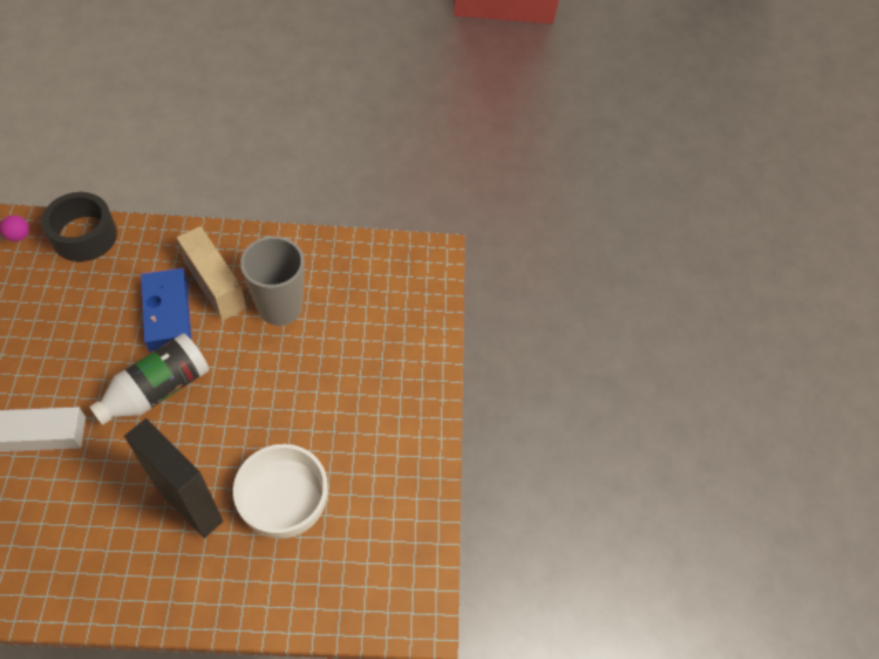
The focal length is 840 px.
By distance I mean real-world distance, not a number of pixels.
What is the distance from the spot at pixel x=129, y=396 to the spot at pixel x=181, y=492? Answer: 0.231 metres
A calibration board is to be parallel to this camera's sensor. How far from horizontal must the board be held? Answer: 31 deg
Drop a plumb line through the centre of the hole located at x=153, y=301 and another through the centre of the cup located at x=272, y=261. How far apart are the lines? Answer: 0.179 metres
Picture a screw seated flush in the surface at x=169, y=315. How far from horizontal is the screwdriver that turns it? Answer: 90 deg
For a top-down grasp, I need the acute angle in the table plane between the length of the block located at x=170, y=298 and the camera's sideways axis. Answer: 77 deg
